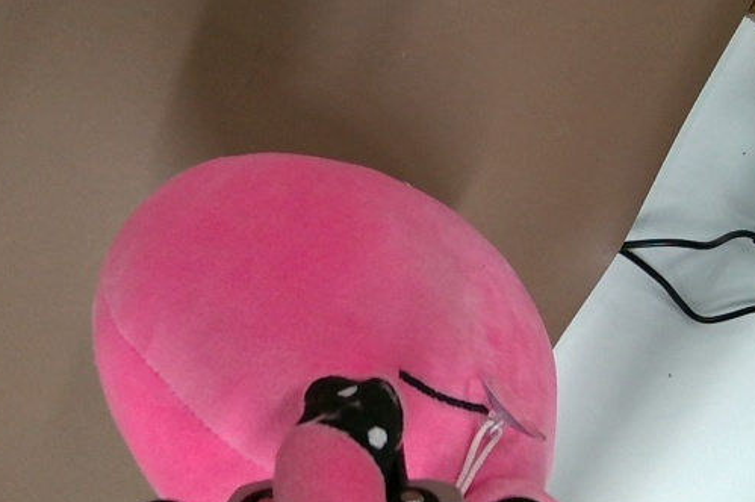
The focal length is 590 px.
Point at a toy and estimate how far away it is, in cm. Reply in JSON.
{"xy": [271, 274], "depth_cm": 16.8}
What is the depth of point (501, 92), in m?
0.416
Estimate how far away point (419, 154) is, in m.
0.415
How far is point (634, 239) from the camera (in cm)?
48.7
